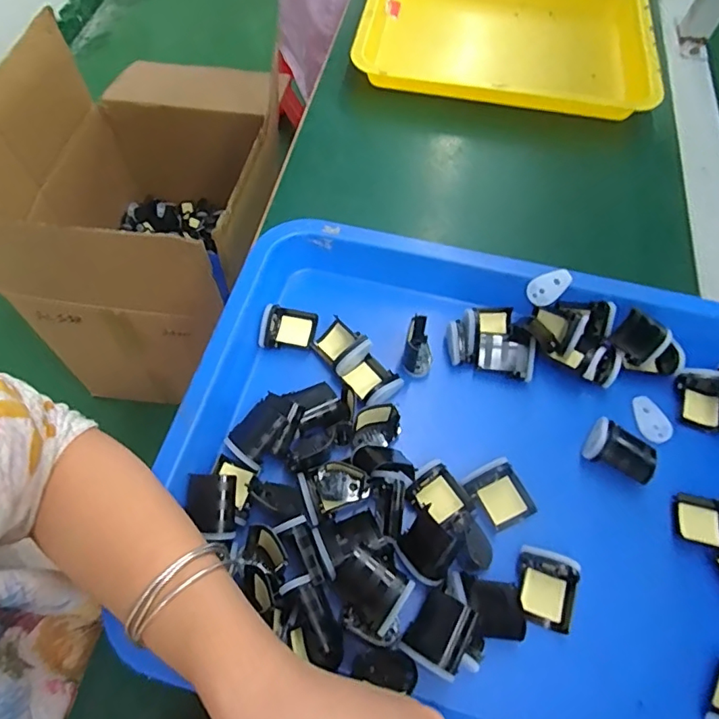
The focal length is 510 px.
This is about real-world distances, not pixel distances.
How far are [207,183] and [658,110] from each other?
1004mm

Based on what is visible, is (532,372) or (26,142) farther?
(26,142)

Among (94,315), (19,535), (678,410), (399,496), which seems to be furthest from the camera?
(94,315)

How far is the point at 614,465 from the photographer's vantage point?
36.4 cm

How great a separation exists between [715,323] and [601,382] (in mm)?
101

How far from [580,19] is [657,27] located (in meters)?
0.09

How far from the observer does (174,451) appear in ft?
1.09

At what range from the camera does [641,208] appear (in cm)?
53.9

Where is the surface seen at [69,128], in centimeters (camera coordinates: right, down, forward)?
(-56.0, -44.4, 95.2)

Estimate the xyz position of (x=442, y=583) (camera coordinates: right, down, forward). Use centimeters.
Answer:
(5.1, 14.0, 32.7)

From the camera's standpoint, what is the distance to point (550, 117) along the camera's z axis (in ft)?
1.91

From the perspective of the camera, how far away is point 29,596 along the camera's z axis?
25.7cm

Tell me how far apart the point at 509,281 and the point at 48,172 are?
90.5cm

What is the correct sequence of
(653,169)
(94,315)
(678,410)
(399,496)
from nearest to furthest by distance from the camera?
(399,496) < (678,410) < (653,169) < (94,315)

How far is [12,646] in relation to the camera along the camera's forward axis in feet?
0.93

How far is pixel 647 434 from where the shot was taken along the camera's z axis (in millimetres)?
393

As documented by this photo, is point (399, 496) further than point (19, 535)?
Yes

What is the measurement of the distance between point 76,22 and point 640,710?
2346 mm

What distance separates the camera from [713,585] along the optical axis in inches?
13.63

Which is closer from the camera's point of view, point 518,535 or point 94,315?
point 518,535

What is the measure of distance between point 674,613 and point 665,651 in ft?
0.08

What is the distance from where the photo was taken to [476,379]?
413 mm

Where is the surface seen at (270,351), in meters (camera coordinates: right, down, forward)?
(-0.073, -0.006, 0.409)
